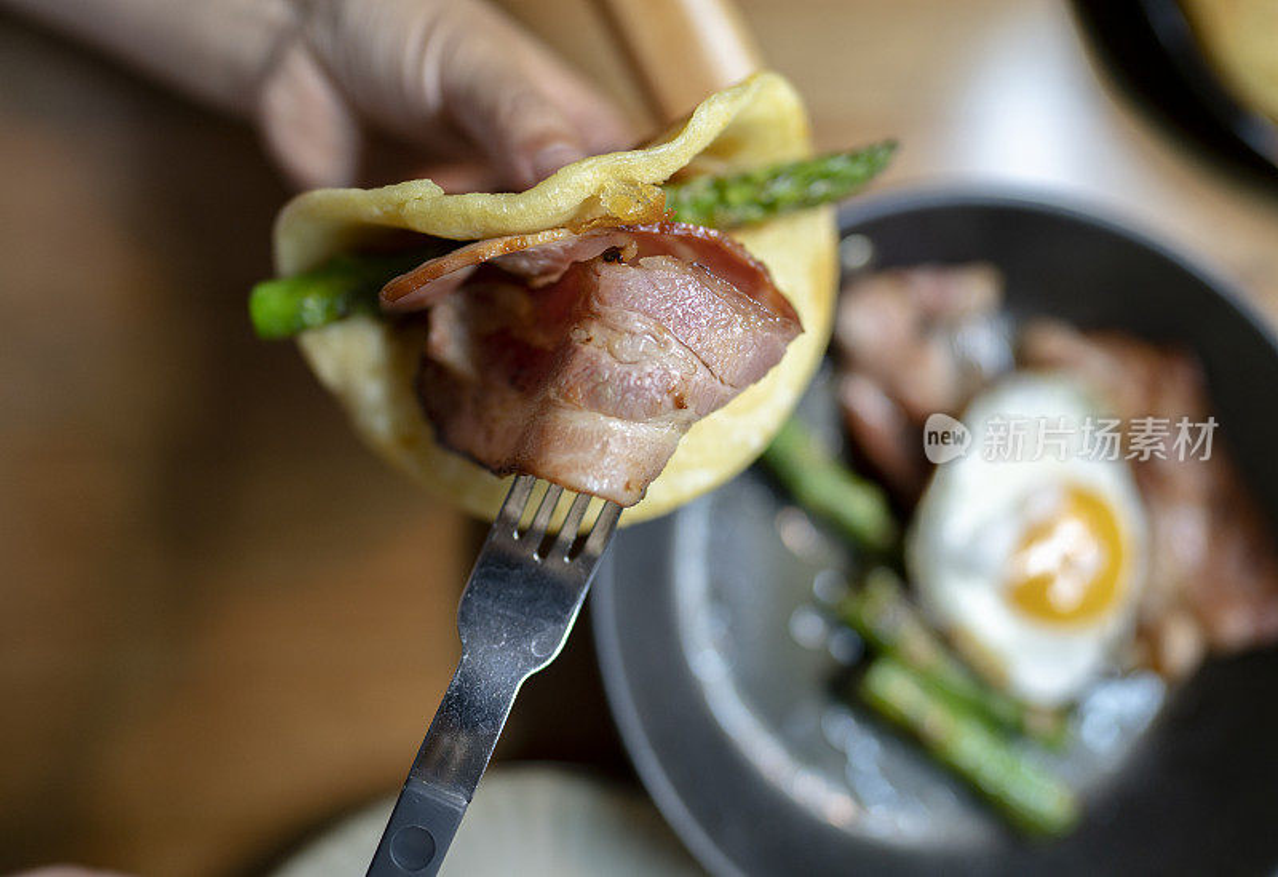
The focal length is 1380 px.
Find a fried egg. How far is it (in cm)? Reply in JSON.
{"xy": [1031, 540], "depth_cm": 40.0}
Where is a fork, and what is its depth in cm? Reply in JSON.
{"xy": [492, 663], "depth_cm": 24.3}
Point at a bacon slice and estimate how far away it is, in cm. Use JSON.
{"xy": [590, 349], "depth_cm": 24.0}
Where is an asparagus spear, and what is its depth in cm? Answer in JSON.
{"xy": [681, 200], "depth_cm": 28.5}
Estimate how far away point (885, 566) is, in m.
0.419
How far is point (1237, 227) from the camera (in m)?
0.430
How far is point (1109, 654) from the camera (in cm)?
41.9
